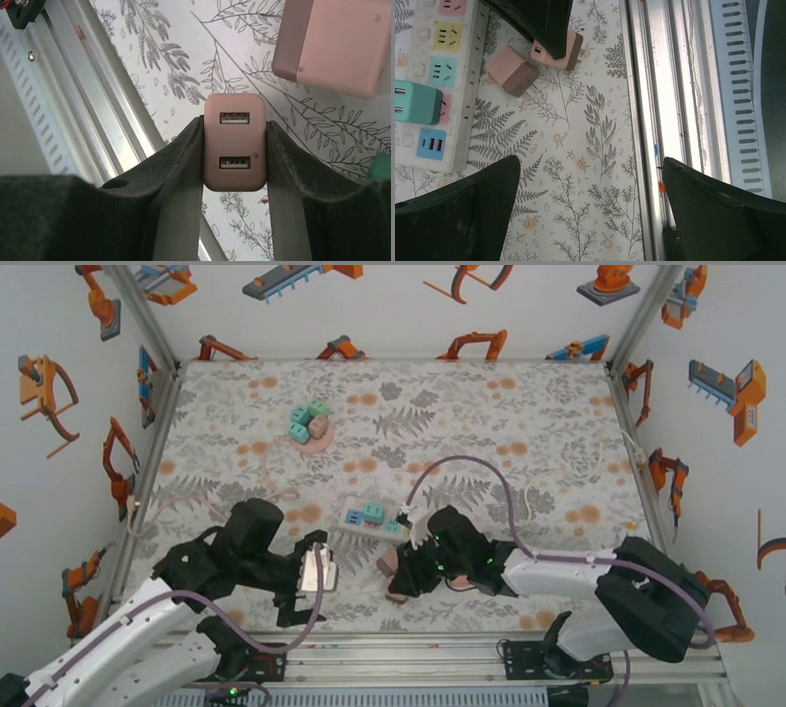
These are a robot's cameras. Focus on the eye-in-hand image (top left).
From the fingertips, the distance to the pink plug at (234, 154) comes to 0.9 in.
